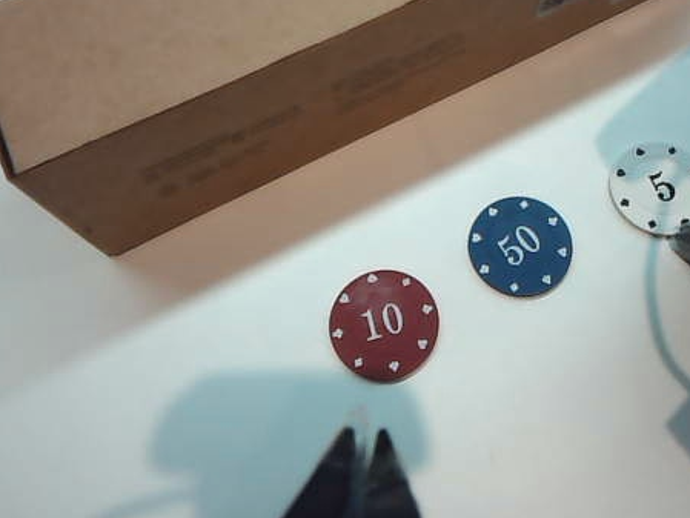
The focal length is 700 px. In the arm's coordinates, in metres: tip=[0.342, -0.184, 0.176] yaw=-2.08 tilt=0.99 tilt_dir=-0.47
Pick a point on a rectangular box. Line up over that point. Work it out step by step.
Rectangular box: at (386, 8)
Going straight down, the gripper lands at: (420, 510)
Error right in the picture ~ -0.011 m
Error up in the picture ~ 0.139 m
Picture right, in the arm's axes = (cos(yaw), sin(yaw)) = (cos(-2.08), sin(-2.08)) = (-0.487, -0.873)
Picture up, in the arm's axes = (-sin(yaw), cos(yaw)) = (0.873, -0.487)
Move = error right * picture right + error up * picture up = -0.011 * (-0.487, -0.873) + 0.139 * (0.873, -0.487) = (0.127, -0.058) m
Target = tip + move = (0.342, -0.184) + (0.127, -0.058) = (0.469, -0.242) m
Length of the move = sqrt(0.127**2 + (-0.058)**2) = 0.140 m
Lined up to begin with (within 0.02 m)? 0.140 >= 0.02, so no
